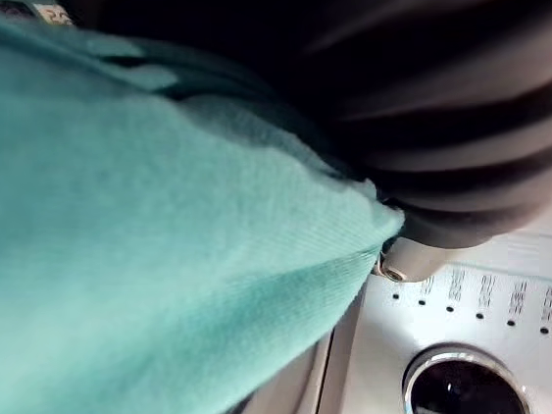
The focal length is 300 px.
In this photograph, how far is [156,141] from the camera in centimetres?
6.2

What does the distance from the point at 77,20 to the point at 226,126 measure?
5.8 centimetres

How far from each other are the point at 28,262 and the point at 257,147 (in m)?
0.049

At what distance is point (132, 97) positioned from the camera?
2.28 inches

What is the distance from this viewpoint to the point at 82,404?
7.1cm

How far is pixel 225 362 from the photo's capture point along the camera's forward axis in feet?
0.222

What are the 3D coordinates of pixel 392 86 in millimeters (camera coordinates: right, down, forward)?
(26, -27, 66)

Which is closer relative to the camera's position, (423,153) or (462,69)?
(462,69)

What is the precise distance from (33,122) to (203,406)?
0.062 metres

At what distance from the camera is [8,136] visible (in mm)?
47

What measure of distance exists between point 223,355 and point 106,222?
3.9 cm

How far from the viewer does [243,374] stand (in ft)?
0.212

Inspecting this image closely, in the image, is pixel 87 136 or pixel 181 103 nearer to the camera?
pixel 87 136

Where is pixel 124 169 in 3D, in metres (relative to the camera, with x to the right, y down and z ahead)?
(-0.028, -0.007, 0.058)

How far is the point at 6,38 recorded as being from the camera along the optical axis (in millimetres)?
49

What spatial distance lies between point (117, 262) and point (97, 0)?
2.72 inches

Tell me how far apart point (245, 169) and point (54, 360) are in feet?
0.189

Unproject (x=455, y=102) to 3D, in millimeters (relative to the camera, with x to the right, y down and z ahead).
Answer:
(37, -22, 61)

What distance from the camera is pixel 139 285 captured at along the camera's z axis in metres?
0.069

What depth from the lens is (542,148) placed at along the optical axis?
5.9cm
